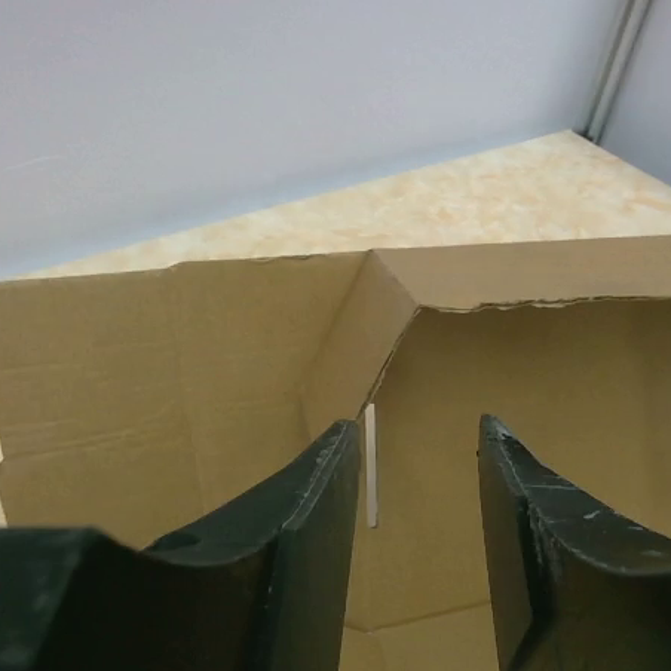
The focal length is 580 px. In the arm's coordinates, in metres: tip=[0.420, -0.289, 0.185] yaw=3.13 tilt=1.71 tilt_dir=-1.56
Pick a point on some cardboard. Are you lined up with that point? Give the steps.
Cardboard: at (143, 389)
Where the gripper would land, going straight down: (381, 667)
Offset right in the picture ≈ -0.090 m
Offset up in the picture ≈ 0.041 m
Picture right, in the arm's axes = (cos(yaw), sin(yaw)) = (cos(3.13), sin(3.13)) = (-1.000, 0.012)
Picture up, in the arm's axes = (-sin(yaw), cos(yaw)) = (-0.012, -1.000)
Move = offset right × picture right + offset up × picture up = -0.090 × (-1.000, 0.012) + 0.041 × (-0.012, -1.000) = (0.090, -0.042) m
Target = tip + move = (0.420, -0.289) + (0.090, -0.042) = (0.510, -0.331) m
Length of the move = √(0.090² + (-0.042)²) = 0.099 m
Lined up (within 0.02 m)? 0.099 ≥ 0.02, so no
